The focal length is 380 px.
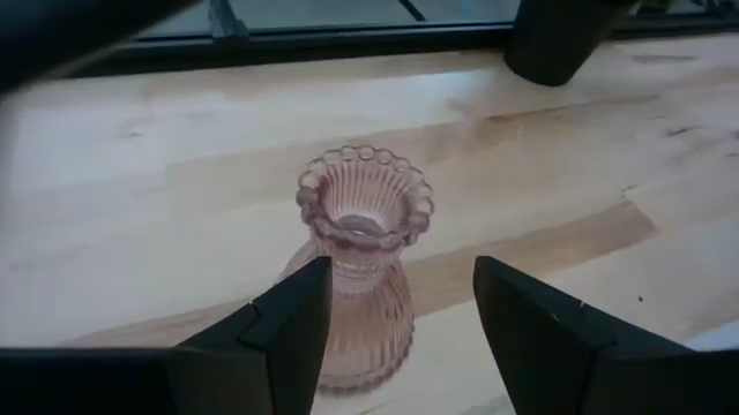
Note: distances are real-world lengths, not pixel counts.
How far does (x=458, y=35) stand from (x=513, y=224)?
0.22 m

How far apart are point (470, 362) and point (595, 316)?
12.3 centimetres

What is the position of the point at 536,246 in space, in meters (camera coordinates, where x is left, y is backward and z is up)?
(-0.101, -0.230, -0.022)

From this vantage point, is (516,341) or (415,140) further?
(415,140)

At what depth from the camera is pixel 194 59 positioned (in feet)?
0.94

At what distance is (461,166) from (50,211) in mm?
246

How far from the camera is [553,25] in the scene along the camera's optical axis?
301 mm

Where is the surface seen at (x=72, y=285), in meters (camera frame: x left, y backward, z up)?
(0.141, -0.174, -0.035)

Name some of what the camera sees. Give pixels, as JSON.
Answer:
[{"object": "pink glassy holder", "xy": [356, 271]}]

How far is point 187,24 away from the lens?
289mm

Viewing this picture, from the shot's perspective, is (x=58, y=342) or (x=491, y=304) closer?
(x=491, y=304)

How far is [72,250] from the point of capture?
184mm

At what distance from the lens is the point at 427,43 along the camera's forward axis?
0.36m

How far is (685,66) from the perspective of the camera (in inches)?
16.91

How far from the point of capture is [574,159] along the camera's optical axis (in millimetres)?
290

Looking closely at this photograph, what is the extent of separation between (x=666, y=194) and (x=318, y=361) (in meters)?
0.31

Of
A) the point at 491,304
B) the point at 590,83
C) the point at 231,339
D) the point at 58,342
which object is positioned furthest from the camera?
the point at 590,83

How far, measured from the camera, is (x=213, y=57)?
0.29 metres
